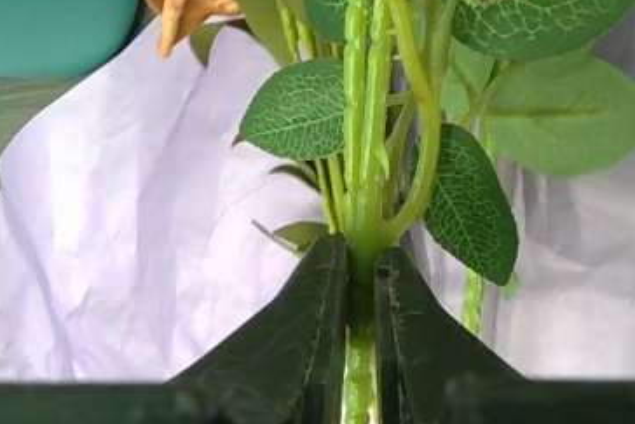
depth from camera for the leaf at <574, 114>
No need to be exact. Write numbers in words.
Seven inches.
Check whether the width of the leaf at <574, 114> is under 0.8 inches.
No.
